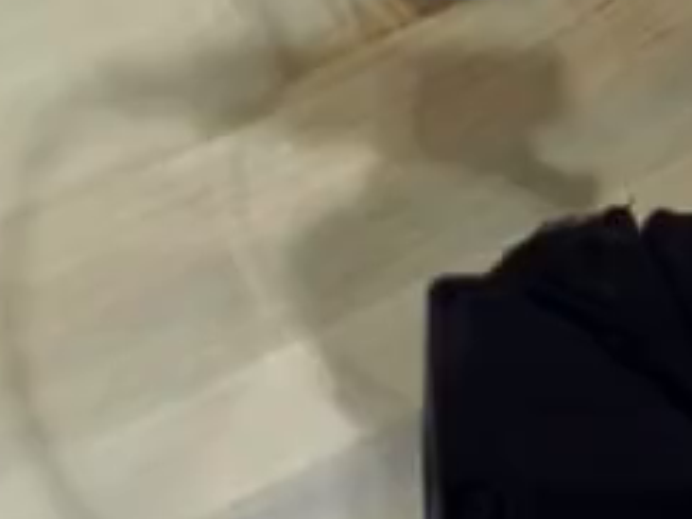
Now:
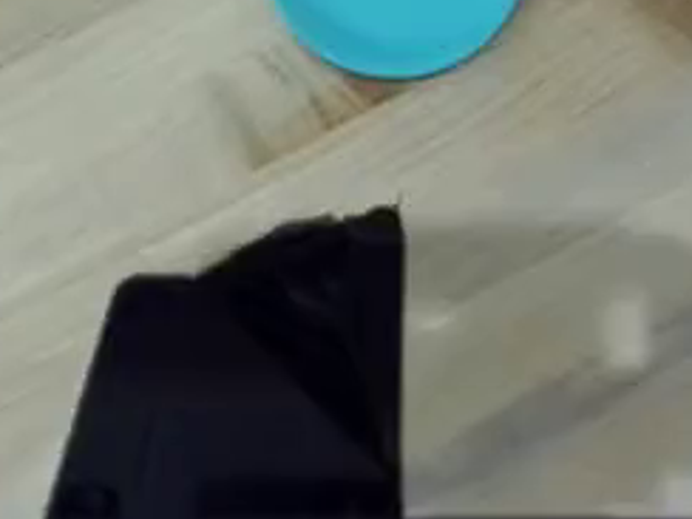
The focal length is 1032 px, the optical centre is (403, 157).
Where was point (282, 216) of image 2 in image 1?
[315, 135]
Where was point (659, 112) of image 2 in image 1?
out of view
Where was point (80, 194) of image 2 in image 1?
[89, 96]
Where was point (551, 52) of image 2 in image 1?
out of view
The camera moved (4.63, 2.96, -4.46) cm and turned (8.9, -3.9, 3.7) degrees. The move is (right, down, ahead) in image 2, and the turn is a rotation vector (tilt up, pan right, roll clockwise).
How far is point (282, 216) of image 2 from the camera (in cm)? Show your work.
In image 1: (315, 135)
Lens distortion: small
Corrected for the turn = (315, 135) rotated by (-8.9, 3.9, -3.7) degrees = (389, 299)
Parallax in x = 389 - 282 = 107 px
Pixels from centre = 389 - 403 = -14 px
Depth = (focal length · move right - pixels from centre · move ahead) / parallax = (1032 · 4.63 - (-14) · (-4.46)) / 107 = (4778.16 - 62.44) / 107 = 4715.72 / 107 = 44.1 cm
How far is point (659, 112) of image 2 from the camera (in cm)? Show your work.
In image 1: out of view, so can't triangulate
Estimated depth ≈ 45.0 cm
